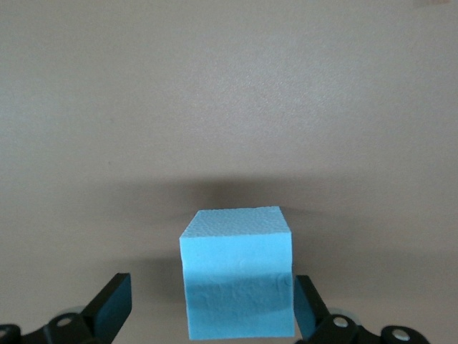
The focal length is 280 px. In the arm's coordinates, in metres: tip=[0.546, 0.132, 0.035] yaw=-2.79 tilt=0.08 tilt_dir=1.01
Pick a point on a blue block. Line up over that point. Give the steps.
Blue block: at (237, 250)
Spot straight below the gripper: (213, 280)
Offset right in the picture ≈ 0.016 m
Offset up in the picture ≈ 0.029 m
Picture right, in the arm's axes = (cos(yaw), sin(yaw)) = (cos(-2.79), sin(-2.79)) = (-0.939, -0.344)
Picture up, in the arm's axes = (-sin(yaw), cos(yaw)) = (0.344, -0.939)
Move = offset right × picture right + offset up × picture up = 0.016 × (-0.939, -0.344) + 0.029 × (0.344, -0.939) = (-0.005, -0.033) m
Goal = tip + move = (0.546, 0.132) + (-0.005, -0.033) = (0.541, 0.099) m
Length of the move = √((-0.005)² + (-0.033)²) = 0.033 m
Lined up before the move (within 0.02 m)? 0.033 ≥ 0.02, so no
